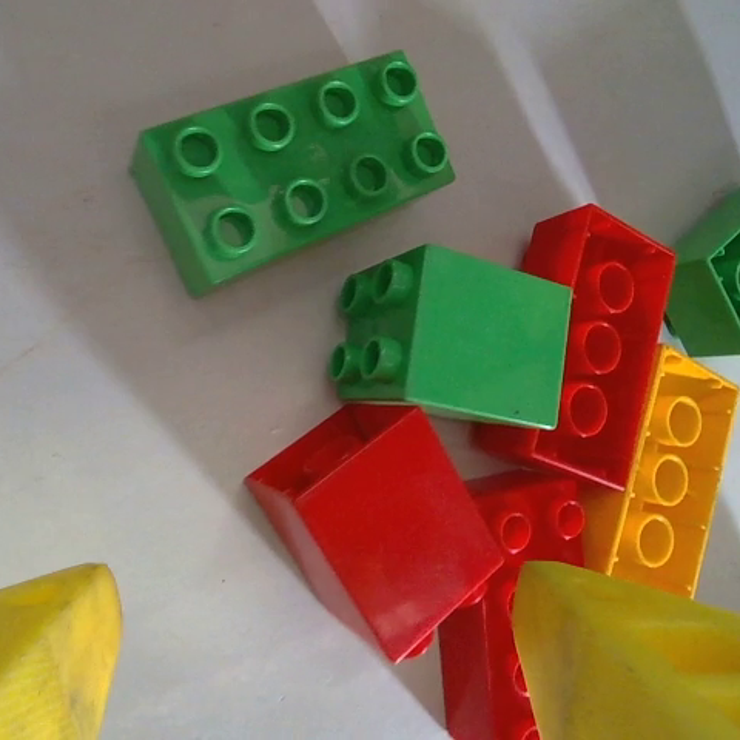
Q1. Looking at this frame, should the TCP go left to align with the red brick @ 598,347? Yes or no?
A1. No.

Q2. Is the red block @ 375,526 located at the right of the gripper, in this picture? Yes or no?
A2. Yes.

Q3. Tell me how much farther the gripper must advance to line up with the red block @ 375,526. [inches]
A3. 0.8

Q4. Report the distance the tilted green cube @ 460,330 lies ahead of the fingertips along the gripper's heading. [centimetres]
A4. 4.3

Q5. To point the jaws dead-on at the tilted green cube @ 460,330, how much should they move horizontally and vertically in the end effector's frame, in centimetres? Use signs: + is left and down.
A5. -2.9, -2.6

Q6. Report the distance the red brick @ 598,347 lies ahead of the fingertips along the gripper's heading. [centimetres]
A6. 6.9

